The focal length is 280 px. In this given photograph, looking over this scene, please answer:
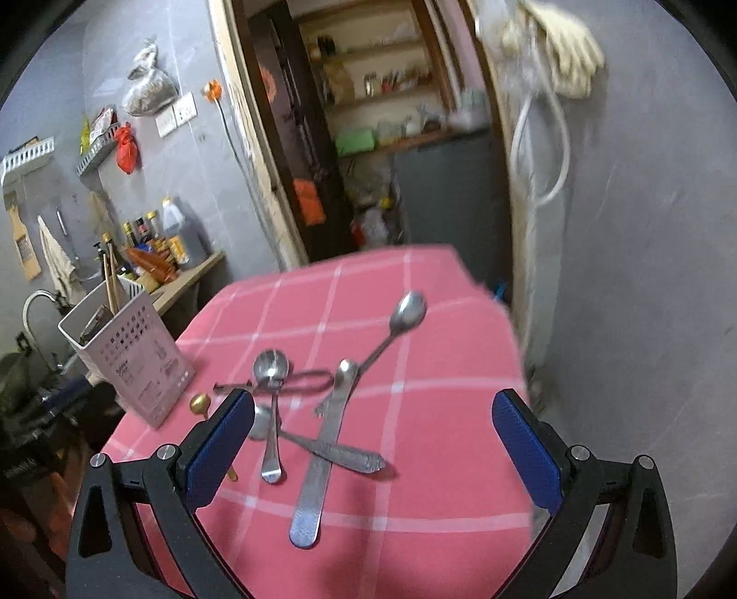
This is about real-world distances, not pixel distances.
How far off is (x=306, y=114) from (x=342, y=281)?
1.35 metres

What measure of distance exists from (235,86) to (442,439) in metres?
0.91

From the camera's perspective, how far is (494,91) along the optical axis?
0.54m

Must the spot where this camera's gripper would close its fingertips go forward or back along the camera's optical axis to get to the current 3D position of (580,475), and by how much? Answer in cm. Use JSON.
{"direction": "back", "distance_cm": 7.8}

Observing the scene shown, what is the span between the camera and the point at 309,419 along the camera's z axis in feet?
0.74

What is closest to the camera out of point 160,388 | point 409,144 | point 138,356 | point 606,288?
point 138,356

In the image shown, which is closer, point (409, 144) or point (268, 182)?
point (268, 182)

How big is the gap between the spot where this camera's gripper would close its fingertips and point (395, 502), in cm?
8.7

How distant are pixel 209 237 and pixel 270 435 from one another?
822 millimetres

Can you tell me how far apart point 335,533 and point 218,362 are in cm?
28.1

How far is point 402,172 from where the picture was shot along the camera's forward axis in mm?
988

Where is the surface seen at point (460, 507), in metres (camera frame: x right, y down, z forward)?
(0.055, 0.119, 0.135)

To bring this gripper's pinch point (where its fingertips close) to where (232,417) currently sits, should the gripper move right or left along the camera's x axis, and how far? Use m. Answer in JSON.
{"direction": "left", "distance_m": 0.050}

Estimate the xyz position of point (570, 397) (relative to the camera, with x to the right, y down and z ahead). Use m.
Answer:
(0.651, 0.281, 0.725)

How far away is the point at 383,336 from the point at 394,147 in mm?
1070

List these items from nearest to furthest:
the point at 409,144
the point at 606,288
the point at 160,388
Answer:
1. the point at 160,388
2. the point at 606,288
3. the point at 409,144

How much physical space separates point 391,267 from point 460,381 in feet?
0.69

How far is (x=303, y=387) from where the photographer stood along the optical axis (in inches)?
10.51

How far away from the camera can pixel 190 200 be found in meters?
0.74

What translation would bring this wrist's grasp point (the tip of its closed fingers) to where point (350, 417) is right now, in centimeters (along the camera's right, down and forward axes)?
(-1.7, 4.7, 8.2)

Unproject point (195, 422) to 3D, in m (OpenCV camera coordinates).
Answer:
(-0.195, 0.125, 0.255)

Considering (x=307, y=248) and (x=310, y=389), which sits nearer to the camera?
(x=310, y=389)

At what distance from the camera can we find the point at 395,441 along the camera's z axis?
0.18 meters

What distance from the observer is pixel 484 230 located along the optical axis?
1094 millimetres

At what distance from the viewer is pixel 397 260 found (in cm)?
39.3

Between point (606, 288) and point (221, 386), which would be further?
point (606, 288)

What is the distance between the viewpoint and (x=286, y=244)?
2.720ft
